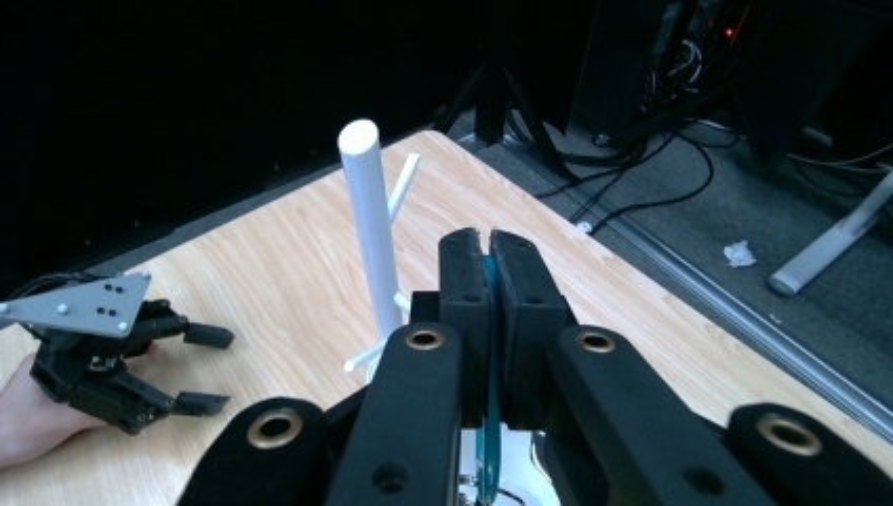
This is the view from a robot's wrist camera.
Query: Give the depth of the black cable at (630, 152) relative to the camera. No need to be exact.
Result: Somewhere near 164 centimetres.
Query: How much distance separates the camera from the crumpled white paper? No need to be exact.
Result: Maybe 131 centimetres.
